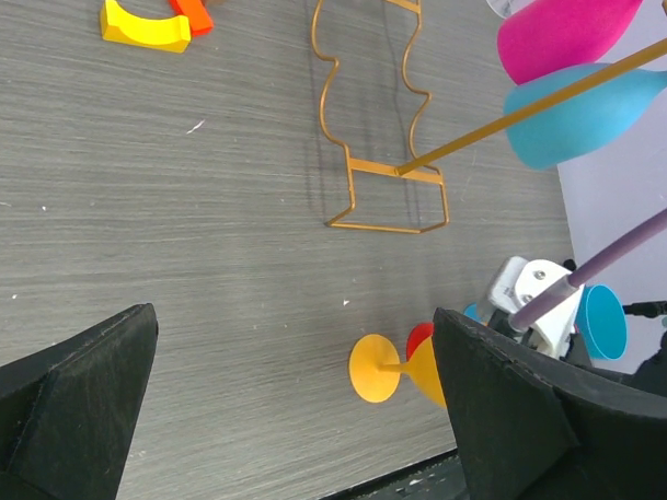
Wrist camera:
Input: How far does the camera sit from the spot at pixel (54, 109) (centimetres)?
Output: 37.8
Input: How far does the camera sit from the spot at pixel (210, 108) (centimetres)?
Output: 46.7
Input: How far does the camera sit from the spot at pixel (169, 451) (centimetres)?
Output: 38.4
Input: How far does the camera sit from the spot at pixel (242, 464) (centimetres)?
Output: 42.0
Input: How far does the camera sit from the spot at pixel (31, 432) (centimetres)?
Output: 7.7
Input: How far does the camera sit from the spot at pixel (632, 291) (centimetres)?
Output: 81.3
